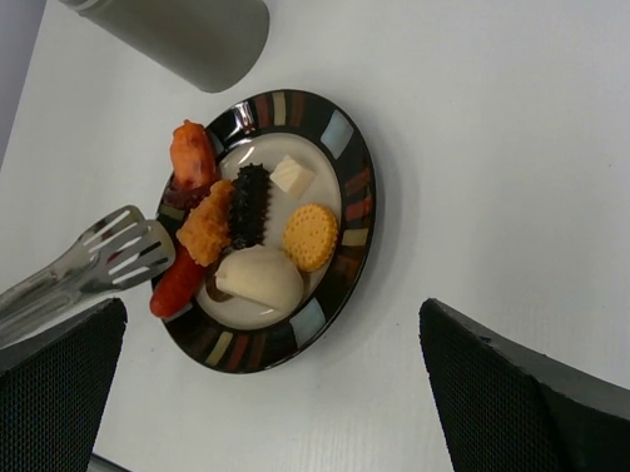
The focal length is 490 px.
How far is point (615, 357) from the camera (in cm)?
23.8
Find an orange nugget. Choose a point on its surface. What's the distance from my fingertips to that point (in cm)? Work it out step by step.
Where the fingertips would meet: pixel (268, 303), depth ≈ 14.9 cm
Orange nugget: pixel (203, 233), depth ≈ 37.3 cm
Ahead = object depth − fingertip depth = 37.3 − 14.9 = 22.4 cm
Right of the fingertips ≈ -5.5 cm
Down from the fingertips ≈ -2.3 cm
Distance = √(ahead² + right² + down²) = √(22.4² + (-5.5)² + (-2.3)²) = 23.2 cm
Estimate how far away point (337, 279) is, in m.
0.323
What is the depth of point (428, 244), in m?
0.312
